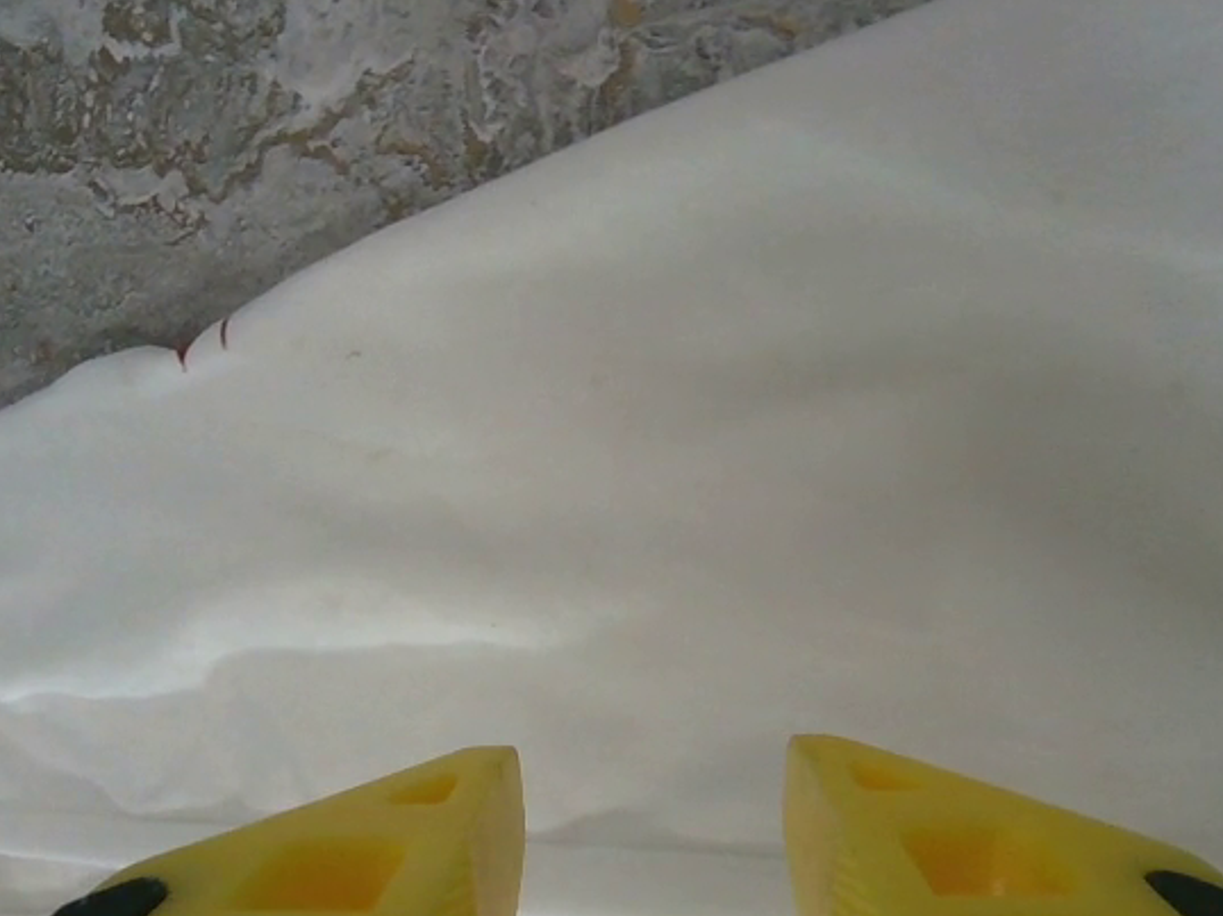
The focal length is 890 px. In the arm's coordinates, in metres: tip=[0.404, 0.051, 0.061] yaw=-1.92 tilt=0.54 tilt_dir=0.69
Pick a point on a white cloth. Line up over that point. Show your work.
White cloth: pixel (901, 398)
Going straight down, the gripper lands at: (790, 634)
Offset right in the image ≈ 0.015 m
Offset up in the image ≈ 0.036 m
Image right, in the arm's axes = (cos(yaw), sin(yaw)) = (cos(-1.92), sin(-1.92)) = (-0.342, -0.940)
Image up, in the arm's axes = (-sin(yaw), cos(yaw)) = (0.940, -0.342)
Move = offset right × image right + offset up × image up = 0.015 × (-0.342, -0.940) + 0.036 × (0.940, -0.342) = (0.029, -0.026) m
Goal = tip + move = (0.404, 0.051) + (0.029, -0.026) = (0.433, 0.025) m
Length of the move = √(0.029² + (-0.026)²) = 0.039 m
Lined up before the move (within 0.02 m)? 0.039 ≥ 0.02, so no
